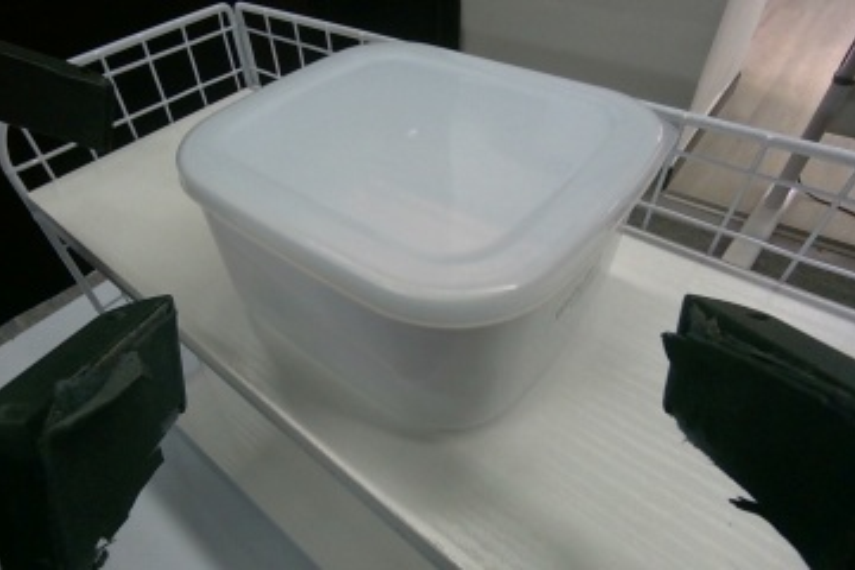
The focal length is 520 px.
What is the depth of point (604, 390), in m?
0.161
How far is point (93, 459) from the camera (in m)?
0.064
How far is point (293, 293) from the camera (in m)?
0.152
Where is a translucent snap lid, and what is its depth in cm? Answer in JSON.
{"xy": [423, 167], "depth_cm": 14.5}
